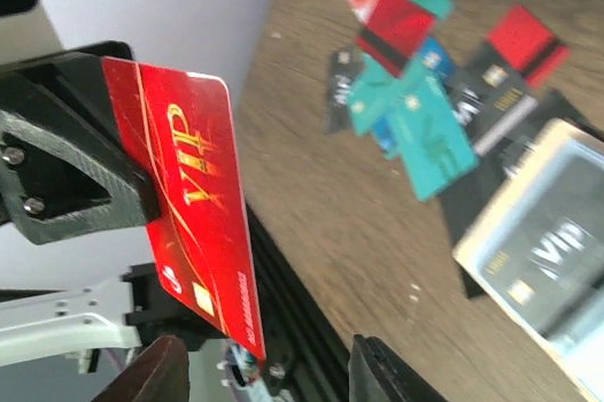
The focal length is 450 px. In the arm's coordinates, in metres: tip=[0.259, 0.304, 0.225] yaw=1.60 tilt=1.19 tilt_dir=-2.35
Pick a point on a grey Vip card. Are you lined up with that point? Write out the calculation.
Grey Vip card: at (564, 236)
Going straight down, the gripper lands: right of the picture
Error right in the picture ~ -0.033 m
Error up in the picture ~ 0.056 m
Picture right, in the arm's axes = (cos(yaw), sin(yaw)) = (cos(1.60), sin(1.60)) = (-0.029, 1.000)
Picture up, in the arm's axes = (-sin(yaw), cos(yaw)) = (-1.000, -0.029)
Move = error right * picture right + error up * picture up = -0.033 * (-0.029, 1.000) + 0.056 * (-1.000, -0.029) = (-0.055, -0.035) m
Goal = tip + move = (0.259, 0.304) + (-0.055, -0.035) = (0.204, 0.269) m
Distance to move = sqrt((-0.055)**2 + (-0.035)**2) = 0.065 m
Lined up (within 0.02 m)? 0.065 >= 0.02, so no
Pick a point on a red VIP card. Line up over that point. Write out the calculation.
Red VIP card: at (173, 114)
Going straight down, the gripper lands: right of the picture
Error right in the picture ~ -0.011 m
Error up in the picture ~ 0.058 m
Picture right, in the arm's axes = (cos(yaw), sin(yaw)) = (cos(1.60), sin(1.60)) = (-0.029, 1.000)
Picture up, in the arm's axes = (-sin(yaw), cos(yaw)) = (-1.000, -0.029)
Move = error right * picture right + error up * picture up = -0.011 * (-0.029, 1.000) + 0.058 * (-1.000, -0.029) = (-0.058, -0.013) m
Goal = tip + move = (0.259, 0.304) + (-0.058, -0.013) = (0.201, 0.291) m
Distance to move = sqrt((-0.058)**2 + (-0.013)**2) = 0.059 m
Lined up already (within 0.02 m)? 0.059 >= 0.02, so no
